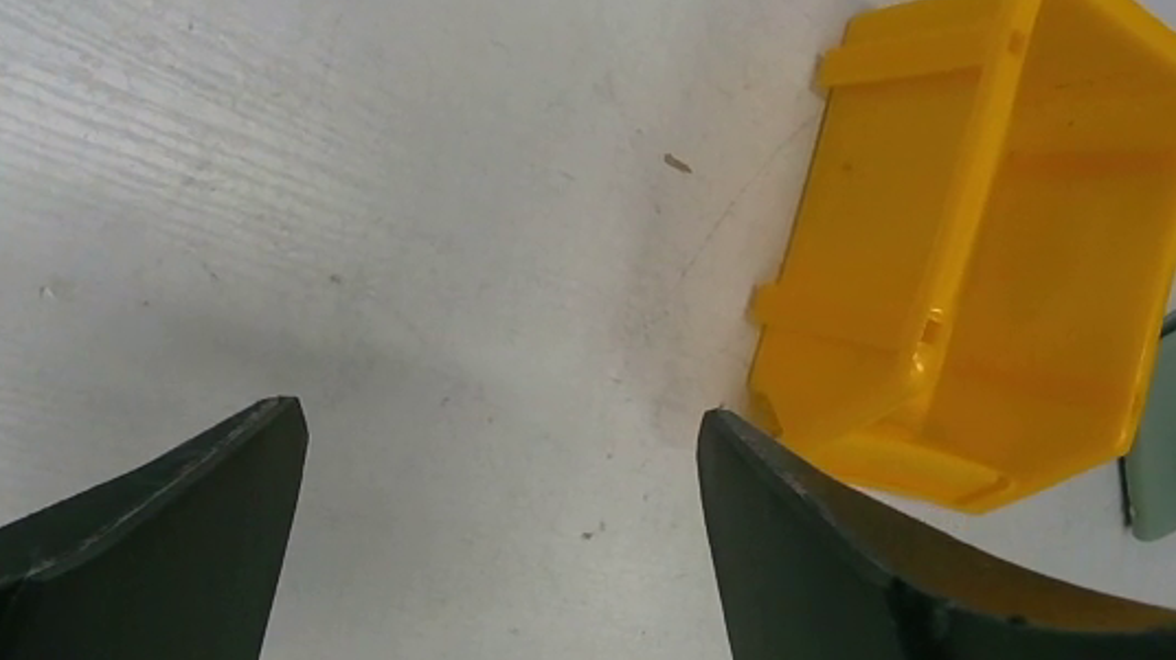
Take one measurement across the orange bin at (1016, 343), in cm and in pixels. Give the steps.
Physical size: about 12.9 cm
Edges: (813, 168), (1175, 270)
Apparent size = sqrt((1175 - 813)^2 + (270 - 168)^2) = 376 px
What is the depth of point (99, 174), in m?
0.219
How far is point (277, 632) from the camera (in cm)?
25.5
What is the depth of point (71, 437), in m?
0.224
